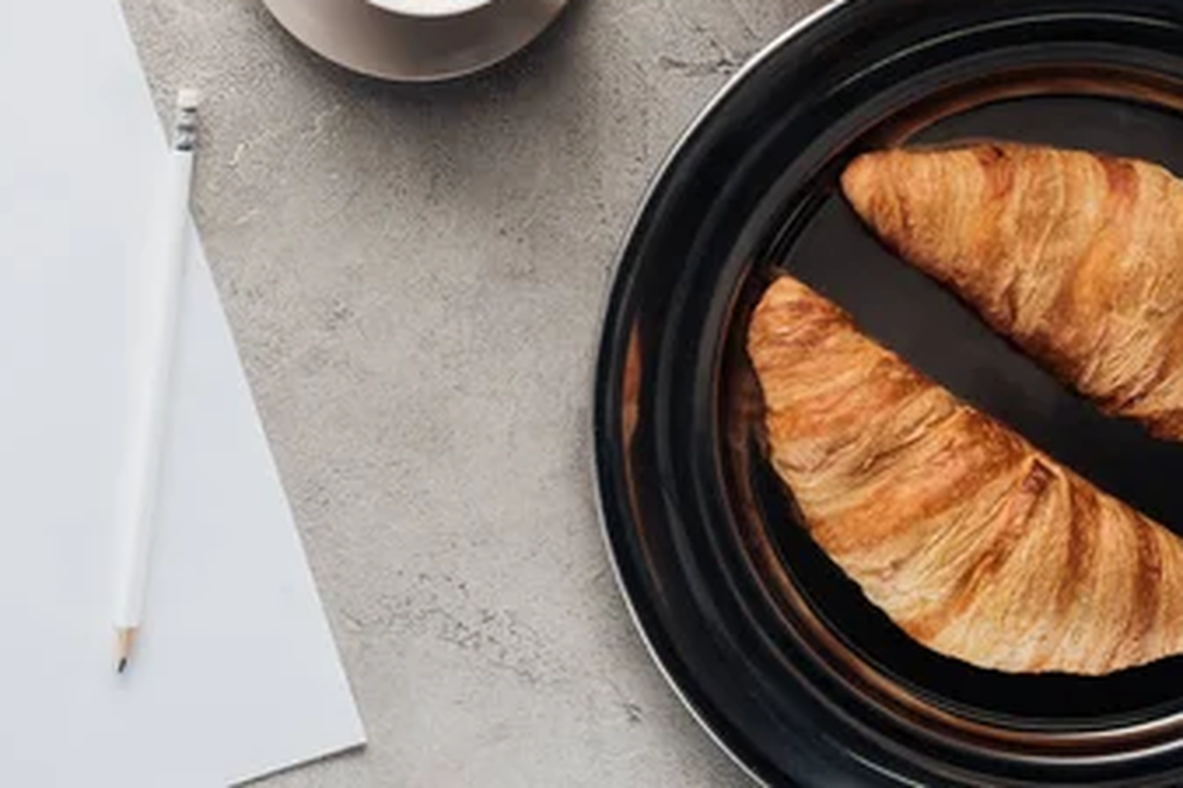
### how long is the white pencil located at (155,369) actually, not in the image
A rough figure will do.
Approx. 19 centimeters

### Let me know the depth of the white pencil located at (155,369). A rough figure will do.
Approx. 104 centimeters

